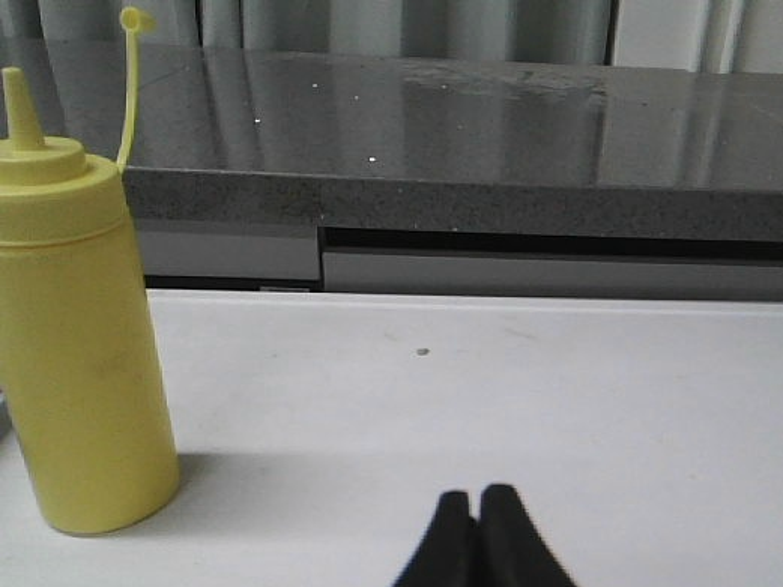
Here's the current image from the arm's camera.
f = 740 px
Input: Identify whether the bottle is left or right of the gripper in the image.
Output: left
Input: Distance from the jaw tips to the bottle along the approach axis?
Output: approximately 0.184 metres
